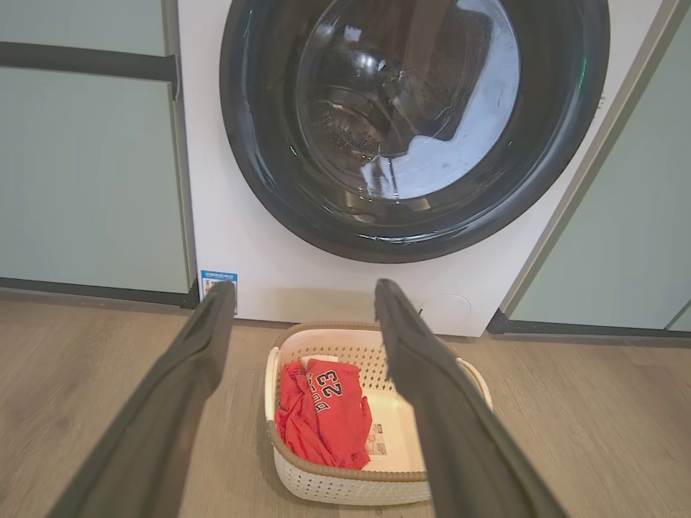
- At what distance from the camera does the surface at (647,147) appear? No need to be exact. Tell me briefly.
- Depth: 56 cm.
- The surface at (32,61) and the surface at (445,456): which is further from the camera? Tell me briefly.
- Looks like the surface at (32,61).
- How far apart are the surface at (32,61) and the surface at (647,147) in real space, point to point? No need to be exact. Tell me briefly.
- ~89 cm
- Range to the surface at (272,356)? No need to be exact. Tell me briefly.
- Somewhere near 50 cm.
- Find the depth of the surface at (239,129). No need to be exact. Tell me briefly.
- About 46 cm.
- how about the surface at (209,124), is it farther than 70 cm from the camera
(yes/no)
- No.
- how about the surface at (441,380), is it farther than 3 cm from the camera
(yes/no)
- Yes.
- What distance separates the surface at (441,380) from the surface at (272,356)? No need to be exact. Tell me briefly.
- Around 45 cm, point to point.
